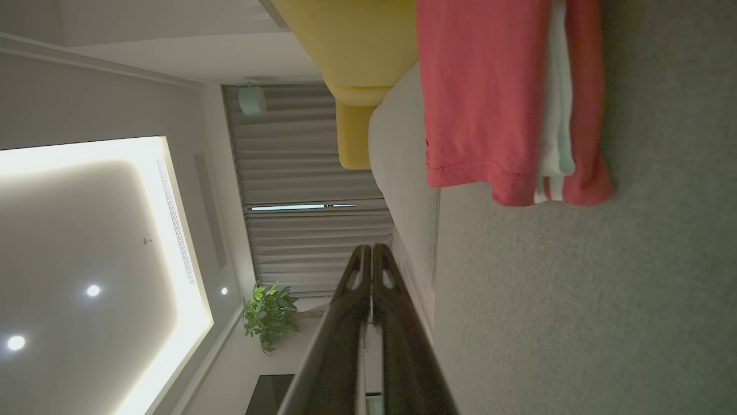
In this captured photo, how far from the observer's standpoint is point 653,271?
0.109m

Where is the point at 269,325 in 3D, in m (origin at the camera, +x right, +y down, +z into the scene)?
(-1.185, 1.129, 3.364)

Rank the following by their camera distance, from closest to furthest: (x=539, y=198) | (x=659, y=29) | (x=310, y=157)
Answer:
(x=659, y=29)
(x=539, y=198)
(x=310, y=157)

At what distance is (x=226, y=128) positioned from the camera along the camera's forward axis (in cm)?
342.5

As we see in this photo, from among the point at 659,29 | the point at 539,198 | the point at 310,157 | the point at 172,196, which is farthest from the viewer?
the point at 310,157

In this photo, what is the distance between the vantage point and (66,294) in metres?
1.764

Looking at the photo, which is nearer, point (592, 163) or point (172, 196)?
point (592, 163)

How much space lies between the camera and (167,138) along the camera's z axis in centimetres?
274.6

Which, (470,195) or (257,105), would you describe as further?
(257,105)

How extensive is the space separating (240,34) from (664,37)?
76.16 inches

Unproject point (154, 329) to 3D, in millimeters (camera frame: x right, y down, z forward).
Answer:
(-1970, 910, 2556)

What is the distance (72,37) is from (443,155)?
94.27 inches

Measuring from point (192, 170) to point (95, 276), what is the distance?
1548 millimetres

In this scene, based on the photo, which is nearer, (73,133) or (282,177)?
(73,133)

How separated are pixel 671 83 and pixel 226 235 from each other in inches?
169.98

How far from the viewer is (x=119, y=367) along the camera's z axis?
2.154 metres

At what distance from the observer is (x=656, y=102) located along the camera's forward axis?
0.105 m

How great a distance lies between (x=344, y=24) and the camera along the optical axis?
0.541 m

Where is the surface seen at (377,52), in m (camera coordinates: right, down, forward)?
(0.022, -0.461, 0.730)

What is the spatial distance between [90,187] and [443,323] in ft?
8.715

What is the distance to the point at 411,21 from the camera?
51.6cm

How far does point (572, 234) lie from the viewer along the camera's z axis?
0.486 ft

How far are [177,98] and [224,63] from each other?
1055mm
